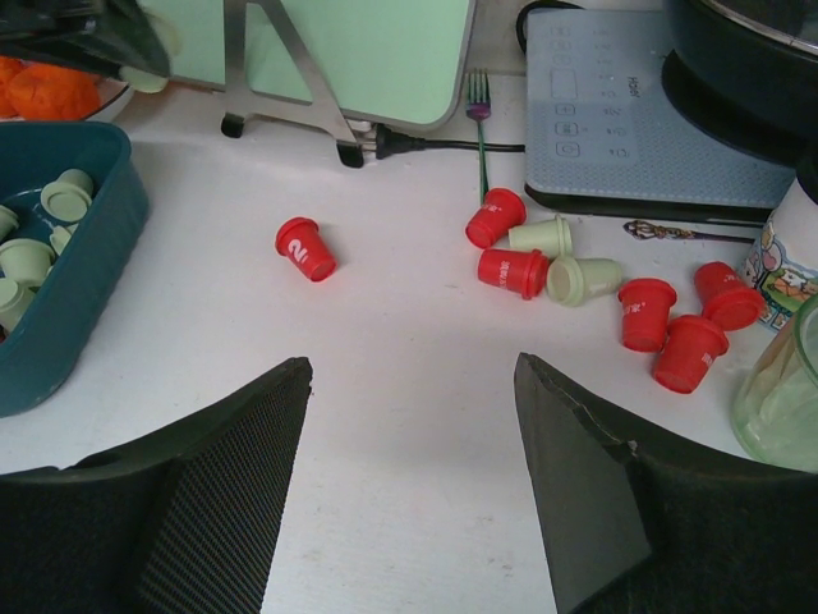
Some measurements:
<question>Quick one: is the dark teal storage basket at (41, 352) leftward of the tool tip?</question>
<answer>Yes.</answer>
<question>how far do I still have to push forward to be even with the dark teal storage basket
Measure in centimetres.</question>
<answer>Roughly 9.4 cm.</answer>
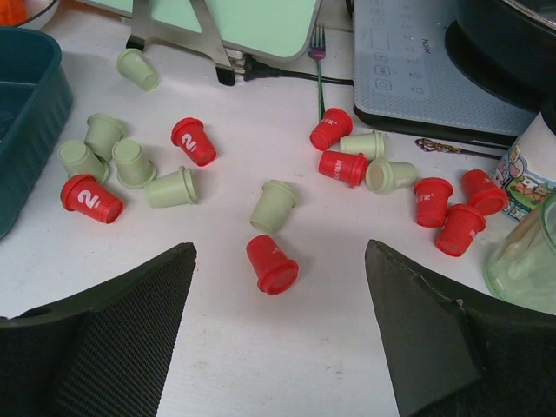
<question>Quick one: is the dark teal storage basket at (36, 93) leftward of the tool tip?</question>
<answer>Yes.</answer>
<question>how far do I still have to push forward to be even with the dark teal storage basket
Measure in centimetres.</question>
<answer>Roughly 19.2 cm.</answer>
